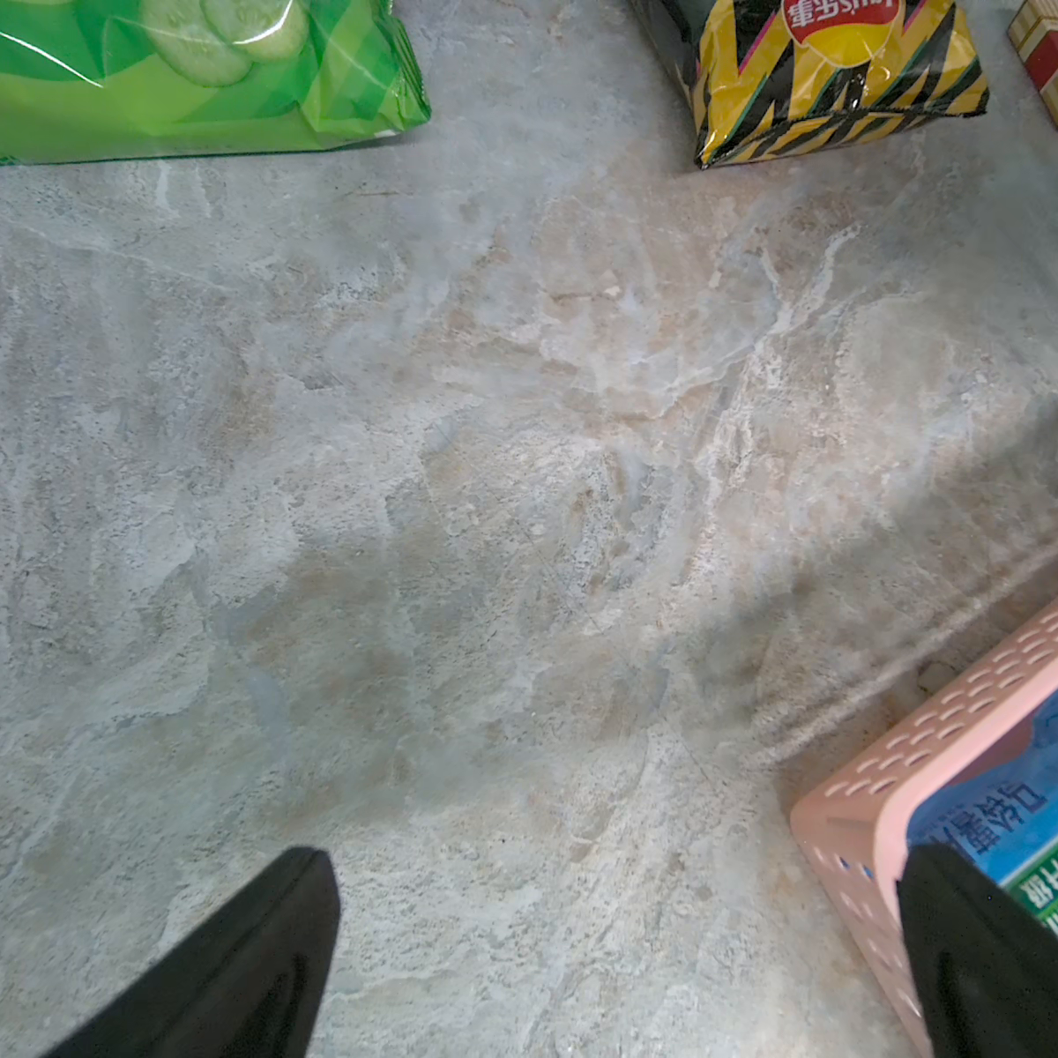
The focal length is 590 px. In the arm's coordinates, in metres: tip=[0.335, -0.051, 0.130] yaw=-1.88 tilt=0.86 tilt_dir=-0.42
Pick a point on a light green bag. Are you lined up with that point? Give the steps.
Light green bag: at (78, 78)
Going straight down, the gripper lands at: (576, 830)
Offset right in the image ≈ -0.195 m
Offset up in the image ≈ 0.246 m
Image right, in the arm's axes = (cos(yaw), sin(yaw)) = (cos(-1.88), sin(-1.88)) = (-0.304, -0.953)
Image up, in the arm's axes = (-sin(yaw), cos(yaw)) = (0.953, -0.304)
Move = offset right * image right + offset up * image up = -0.195 * (-0.304, -0.953) + 0.246 * (0.953, -0.304) = (0.294, 0.111) m
New position = tip + move = (0.335, -0.051) + (0.294, 0.111) = (0.629, 0.060) m
Distance to move = sqrt(0.294^2 + 0.111^2) = 0.314 m
Lined up (within 0.02 m)? 0.314 >= 0.02, so no
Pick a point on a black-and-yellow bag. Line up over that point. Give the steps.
Black-and-yellow bag: at (800, 75)
Going straight down, the gripper lands at: (576, 830)
Offset right in the image ≈ 0.101 m
Offset up in the image ≈ 0.317 m
Image right, in the arm's axes = (cos(yaw), sin(yaw)) = (cos(-1.88), sin(-1.88)) = (-0.304, -0.953)
Image up, in the arm's axes = (-sin(yaw), cos(yaw)) = (0.953, -0.304)
Move = offset right * image right + offset up * image up = 0.101 * (-0.304, -0.953) + 0.317 * (0.953, -0.304) = (0.271, -0.193) m
New position = tip + move = (0.335, -0.051) + (0.271, -0.193) = (0.606, -0.244) m
Distance to move = sqrt(0.271^2 + (-0.193)^2) = 0.333 m
Lined up already (within 0.02 m)? 0.333 >= 0.02, so no
